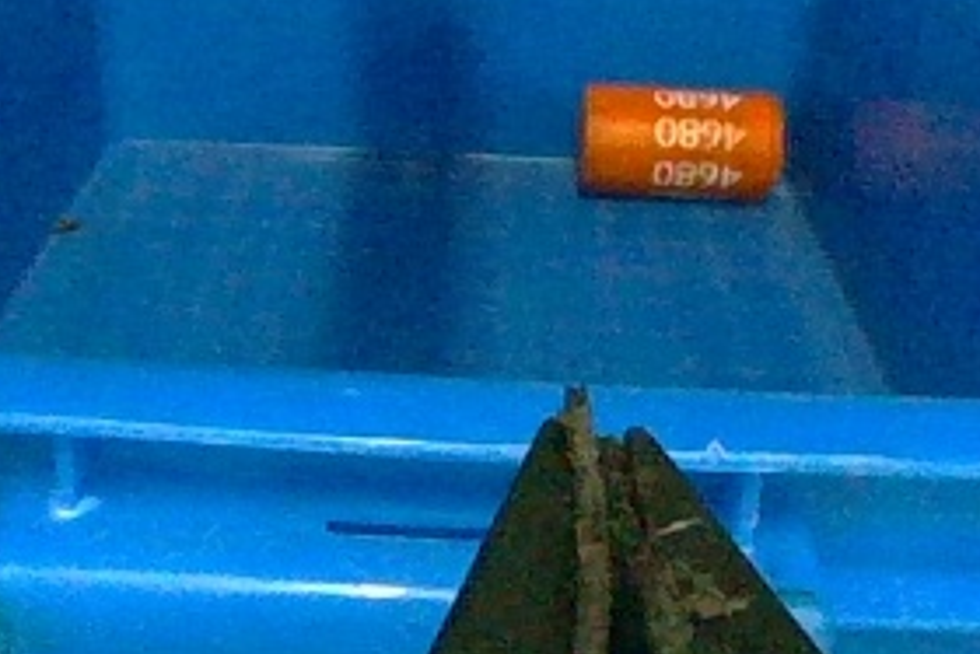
(1) Camera-to-orange cap at (663, 145) range in inches? Use a full sentence.
Solution: From the look of it, the orange cap at (663, 145) is 21.6 in from the camera.
(2) Would you mind estimating how wide the orange cap at (663, 145) is in inches? Use a full sentence.
Solution: Side to side, the width of the orange cap at (663, 145) is about 1.7 in.
(3) Whats the length of the orange cap at (663, 145)
Use inches. Use a full sentence.
Solution: A ruler laid along the orange cap at (663, 145) would read about 3.0 in.
